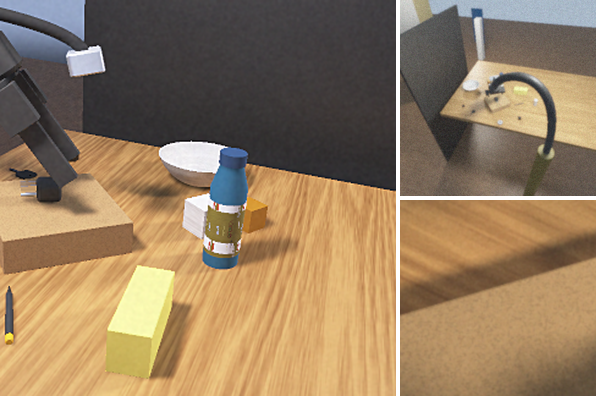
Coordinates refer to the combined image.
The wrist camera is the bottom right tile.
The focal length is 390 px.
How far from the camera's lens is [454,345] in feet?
0.506

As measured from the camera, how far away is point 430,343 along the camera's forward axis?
0.155m

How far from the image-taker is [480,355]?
0.153 m

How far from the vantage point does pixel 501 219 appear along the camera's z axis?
0.665 feet
